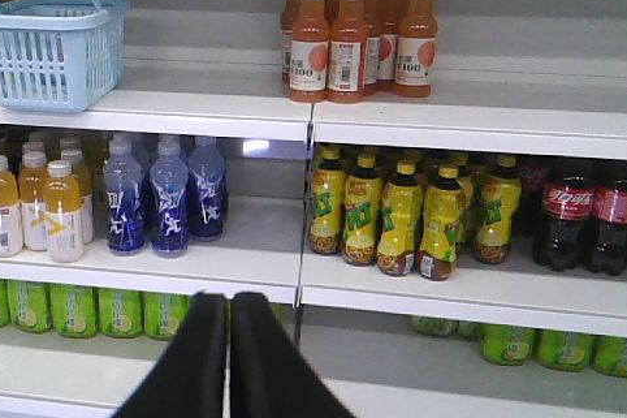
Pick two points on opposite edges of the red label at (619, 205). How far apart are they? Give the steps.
Real size ≈ 5.7 cm
Endpoints: (617, 223), (621, 191)
Size in the image = √((621 - 617)² + (223 - 191)²) = 32 px
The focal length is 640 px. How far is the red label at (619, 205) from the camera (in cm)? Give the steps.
Distance = focal length · real size / size in the image = 640 · 5.7 / 32 = 114.0 cm
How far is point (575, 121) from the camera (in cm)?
99.7
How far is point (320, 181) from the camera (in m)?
1.164
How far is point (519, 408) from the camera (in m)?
1.185
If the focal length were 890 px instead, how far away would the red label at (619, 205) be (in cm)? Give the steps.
Distance = focal length · real size / size in the image = 890 · 5.7 / 32 = 158.5 cm
